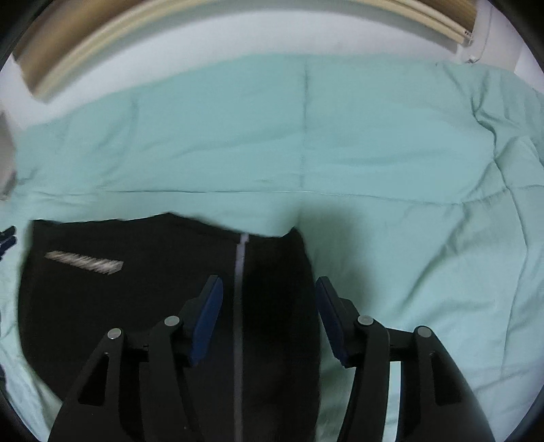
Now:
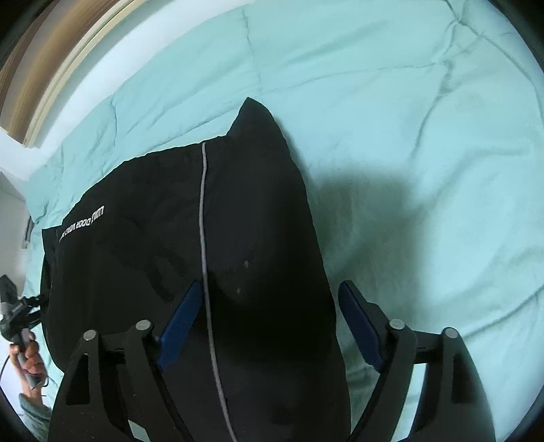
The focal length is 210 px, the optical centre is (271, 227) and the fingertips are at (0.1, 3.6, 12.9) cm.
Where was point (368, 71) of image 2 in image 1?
[402, 202]
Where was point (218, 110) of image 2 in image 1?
[251, 186]
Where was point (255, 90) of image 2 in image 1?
[295, 176]
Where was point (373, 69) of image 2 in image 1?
[408, 200]
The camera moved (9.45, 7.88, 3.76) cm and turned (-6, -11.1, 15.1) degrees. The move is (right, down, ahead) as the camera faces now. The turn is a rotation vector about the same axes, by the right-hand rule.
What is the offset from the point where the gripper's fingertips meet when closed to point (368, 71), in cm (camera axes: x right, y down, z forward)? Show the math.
Match in image 1: (402, 202)
Lens distortion: too large to triangulate
Depth ≈ 18.1 cm
Right of the camera ≈ 11.7 cm
Down from the camera ≈ -18.9 cm
Offset = (right, down, depth) - fingertips = (11.7, -18.9, 18.1) - (0.1, 3.6, 12.9) = (11.6, -22.5, 5.2) cm
Between the fingers? no
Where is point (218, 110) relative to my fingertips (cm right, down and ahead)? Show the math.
Match in image 1: (251, 186)
Lens distortion: too large to triangulate
Depth ≈ 27.3 cm
Right of the camera ≈ -8.1 cm
Down from the camera ≈ -17.6 cm
Offset = (right, down, depth) - fingertips = (-8.1, -17.6, 27.3) - (0.1, 3.6, 12.9) = (-8.2, -21.2, 14.4) cm
Between the fingers? no
